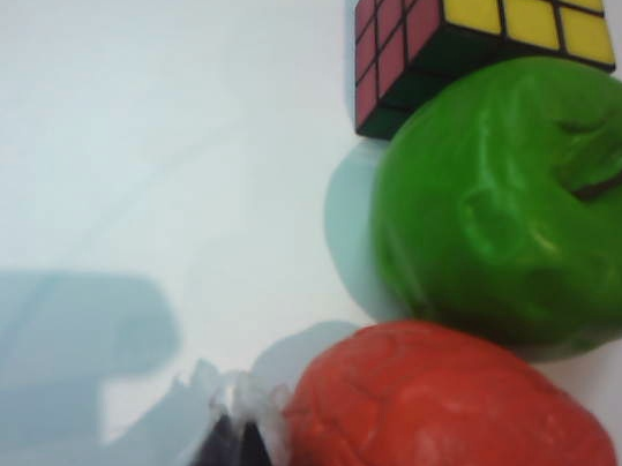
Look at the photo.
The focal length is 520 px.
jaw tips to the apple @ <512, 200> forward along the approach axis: 3.7 centimeters.
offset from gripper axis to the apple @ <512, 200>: 5.7 centimeters to the right, then 3.0 centimeters up.
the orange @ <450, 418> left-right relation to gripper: Right.
